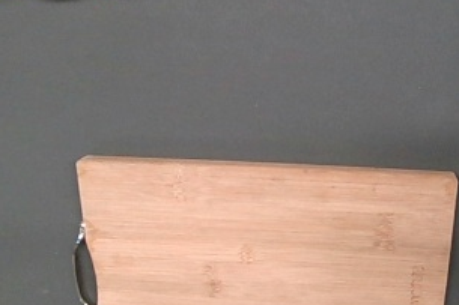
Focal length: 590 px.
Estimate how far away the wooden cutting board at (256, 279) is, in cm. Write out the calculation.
Actual size ≈ 32.5 cm
Edge pixels: (96, 272), (446, 289)
Size in pixels = √((446 - 96)² + (289 - 272)²) = 350 px
Distance from the camera = focal length × actual size / size in pixels = 590 × 32.5 / 350 = 54.8 cm
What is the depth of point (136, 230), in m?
0.529
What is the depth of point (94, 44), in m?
0.484
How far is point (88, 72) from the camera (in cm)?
49.3
